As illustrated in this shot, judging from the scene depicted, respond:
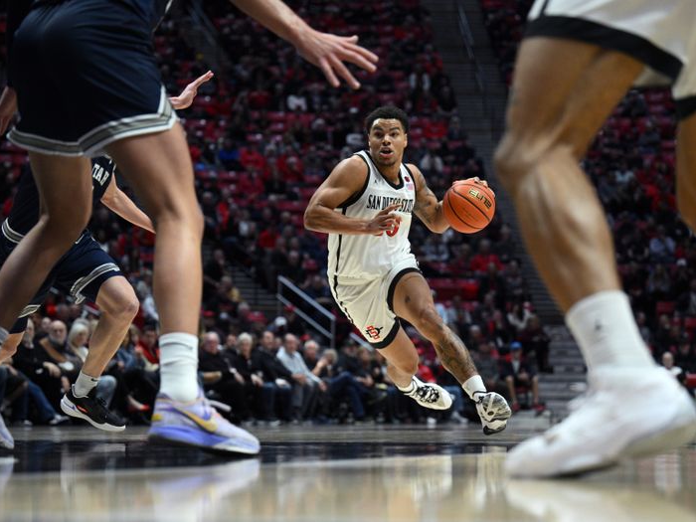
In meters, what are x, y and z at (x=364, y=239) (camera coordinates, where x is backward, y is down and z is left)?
(-6.46, -0.14, -0.11)

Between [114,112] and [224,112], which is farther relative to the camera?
[224,112]

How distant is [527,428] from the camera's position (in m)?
9.02

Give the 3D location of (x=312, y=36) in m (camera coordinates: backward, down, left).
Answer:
(-3.03, -0.70, 0.11)

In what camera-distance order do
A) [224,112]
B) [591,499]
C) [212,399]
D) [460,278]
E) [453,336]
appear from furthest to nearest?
[224,112]
[460,278]
[212,399]
[453,336]
[591,499]

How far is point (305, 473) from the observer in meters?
2.57

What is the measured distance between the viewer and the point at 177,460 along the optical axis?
2.98 meters

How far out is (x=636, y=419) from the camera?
2.17 meters

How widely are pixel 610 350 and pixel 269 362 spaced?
1078 centimetres

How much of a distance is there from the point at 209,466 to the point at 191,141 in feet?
55.4

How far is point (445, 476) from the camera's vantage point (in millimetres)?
2567

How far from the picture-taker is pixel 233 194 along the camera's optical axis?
18.4 m

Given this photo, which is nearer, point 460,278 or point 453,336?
point 453,336

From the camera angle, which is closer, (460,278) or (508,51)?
(460,278)

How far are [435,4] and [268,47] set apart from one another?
5.62 meters

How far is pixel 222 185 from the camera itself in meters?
18.5

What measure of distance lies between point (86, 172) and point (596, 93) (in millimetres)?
1813

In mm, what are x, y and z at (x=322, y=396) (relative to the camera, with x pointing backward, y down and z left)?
(-13375, 1850, 347)

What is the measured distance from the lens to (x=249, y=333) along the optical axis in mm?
13608

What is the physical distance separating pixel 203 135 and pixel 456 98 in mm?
7235

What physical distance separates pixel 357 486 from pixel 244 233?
1525cm

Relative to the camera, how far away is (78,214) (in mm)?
3429

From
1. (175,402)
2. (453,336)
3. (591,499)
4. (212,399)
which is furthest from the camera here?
(212,399)
